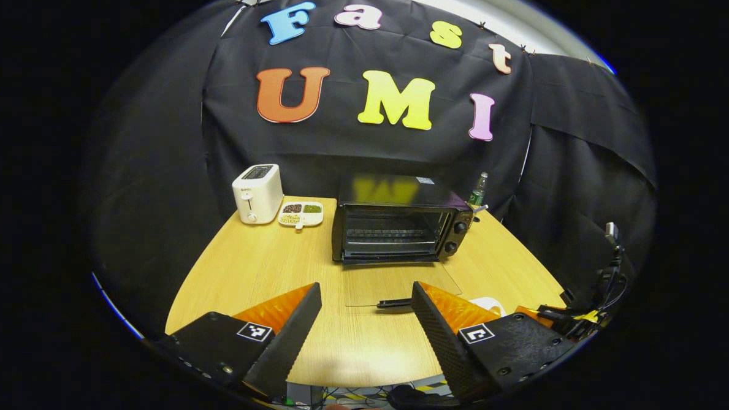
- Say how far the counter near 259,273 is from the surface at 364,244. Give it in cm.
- approx. 27.1 cm
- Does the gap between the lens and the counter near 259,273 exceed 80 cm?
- no
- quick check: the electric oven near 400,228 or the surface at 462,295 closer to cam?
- the surface at 462,295
